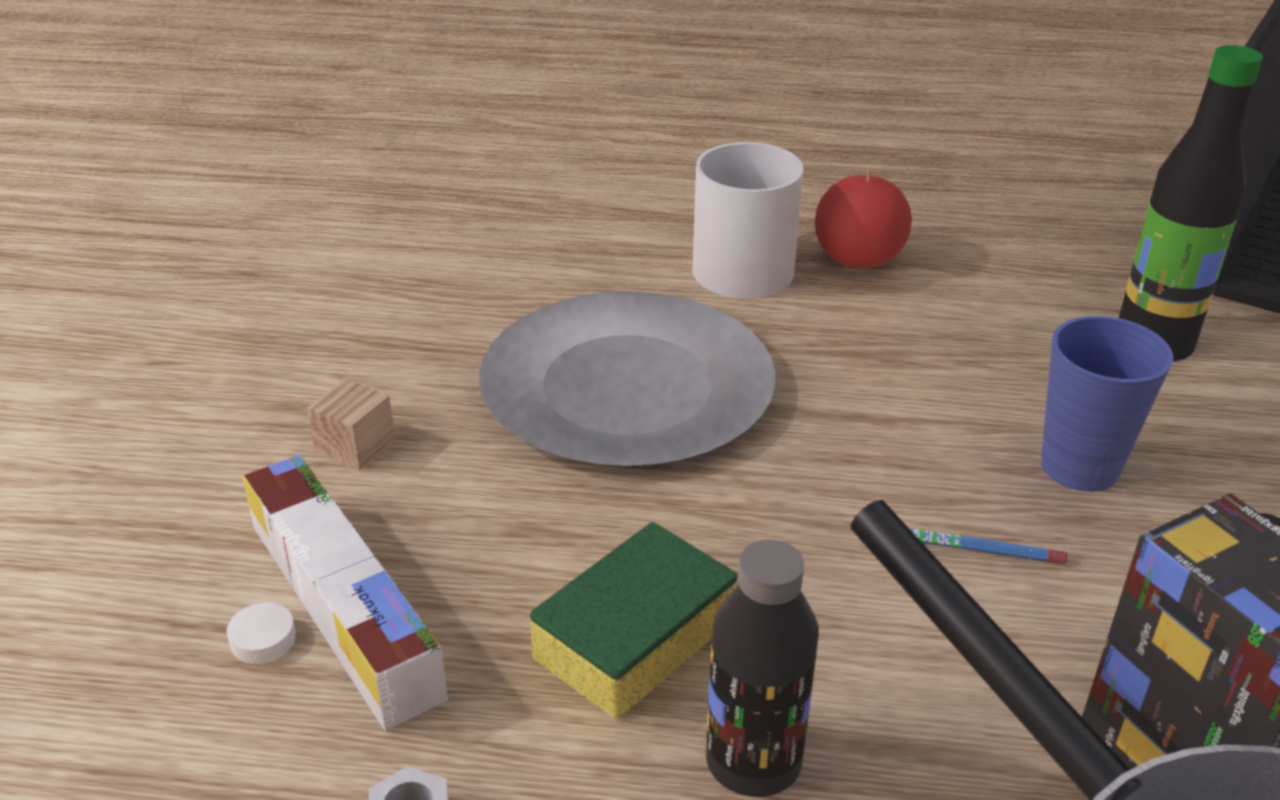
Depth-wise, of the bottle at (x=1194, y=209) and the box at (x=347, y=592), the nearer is the box.
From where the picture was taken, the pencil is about thirty-two inches away.
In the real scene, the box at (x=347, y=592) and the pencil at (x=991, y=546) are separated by fifteen inches, point to point.
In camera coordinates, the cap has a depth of twenty-nine inches.
